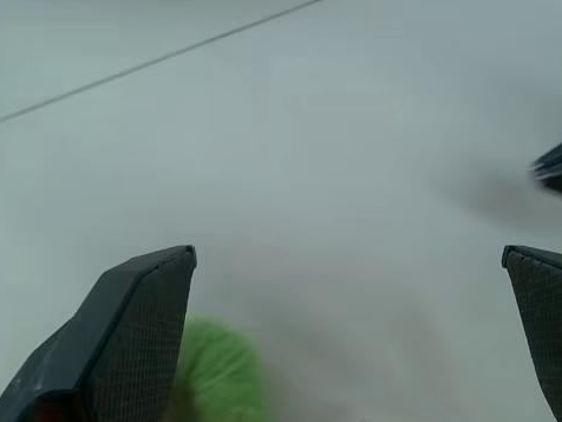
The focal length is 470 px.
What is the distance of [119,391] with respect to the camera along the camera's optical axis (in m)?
0.065

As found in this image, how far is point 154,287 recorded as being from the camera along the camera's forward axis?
0.260ft

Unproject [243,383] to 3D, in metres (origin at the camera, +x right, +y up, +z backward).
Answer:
(-0.012, -0.055, -0.148)

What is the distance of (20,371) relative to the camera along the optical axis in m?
0.063

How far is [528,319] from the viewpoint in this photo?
89 millimetres

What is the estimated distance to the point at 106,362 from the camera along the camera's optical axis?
62 millimetres

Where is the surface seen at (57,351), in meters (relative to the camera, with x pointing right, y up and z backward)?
(-0.029, -0.019, -0.062)

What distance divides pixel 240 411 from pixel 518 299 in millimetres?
90

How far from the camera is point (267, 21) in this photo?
0.318 metres

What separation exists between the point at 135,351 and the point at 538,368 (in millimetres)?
73

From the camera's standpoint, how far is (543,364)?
3.29 inches

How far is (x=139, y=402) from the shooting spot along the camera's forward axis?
7.0cm

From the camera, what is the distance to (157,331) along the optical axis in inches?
3.12

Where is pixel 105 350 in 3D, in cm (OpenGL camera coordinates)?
(-2.3, -1.9, -6.2)
